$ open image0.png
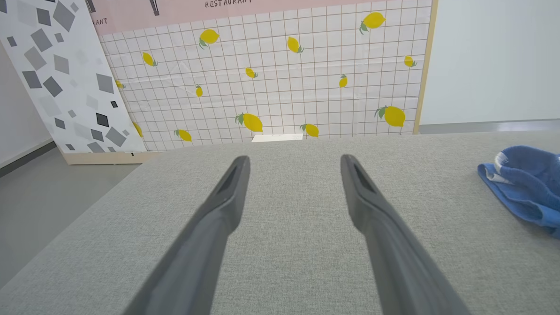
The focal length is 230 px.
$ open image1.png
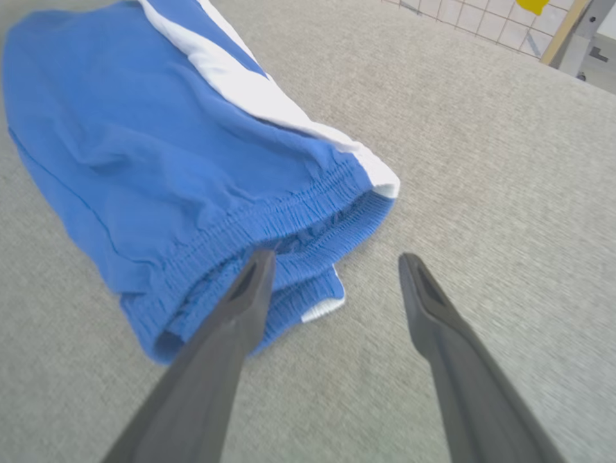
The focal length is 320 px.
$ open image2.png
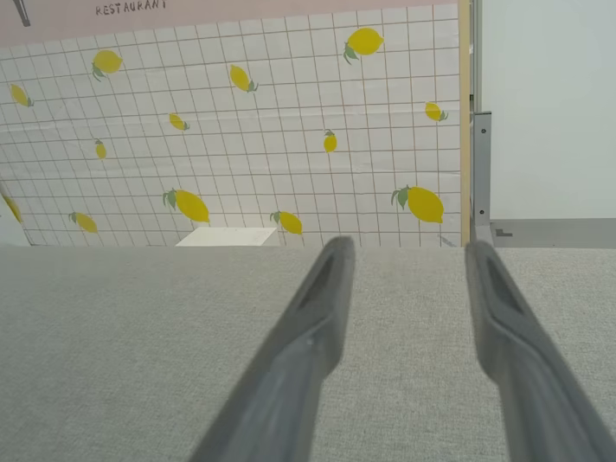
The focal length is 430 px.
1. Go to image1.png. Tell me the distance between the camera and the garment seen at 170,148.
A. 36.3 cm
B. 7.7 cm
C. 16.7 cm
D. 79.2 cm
C
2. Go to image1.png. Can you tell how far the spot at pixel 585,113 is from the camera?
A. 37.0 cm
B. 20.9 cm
B
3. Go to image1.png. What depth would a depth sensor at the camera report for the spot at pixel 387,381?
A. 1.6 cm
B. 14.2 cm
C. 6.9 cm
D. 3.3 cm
B
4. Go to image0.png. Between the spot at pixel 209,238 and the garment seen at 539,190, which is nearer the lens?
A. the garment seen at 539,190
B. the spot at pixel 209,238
B
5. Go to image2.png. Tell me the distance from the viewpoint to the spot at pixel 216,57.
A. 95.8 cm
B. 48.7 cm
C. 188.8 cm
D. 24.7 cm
A
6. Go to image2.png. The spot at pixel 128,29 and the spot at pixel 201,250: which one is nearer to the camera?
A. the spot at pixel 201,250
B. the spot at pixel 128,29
A
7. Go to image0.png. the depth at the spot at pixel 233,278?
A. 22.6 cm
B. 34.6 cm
A
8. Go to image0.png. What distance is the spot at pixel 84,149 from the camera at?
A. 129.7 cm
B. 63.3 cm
A
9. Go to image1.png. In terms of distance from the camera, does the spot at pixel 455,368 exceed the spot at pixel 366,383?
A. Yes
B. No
B
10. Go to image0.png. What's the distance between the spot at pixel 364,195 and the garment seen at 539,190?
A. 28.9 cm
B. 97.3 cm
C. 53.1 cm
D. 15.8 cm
A
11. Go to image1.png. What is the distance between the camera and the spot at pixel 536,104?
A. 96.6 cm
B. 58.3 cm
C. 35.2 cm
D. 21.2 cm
D
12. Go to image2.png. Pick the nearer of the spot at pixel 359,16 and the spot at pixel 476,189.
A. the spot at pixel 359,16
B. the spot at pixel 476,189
A
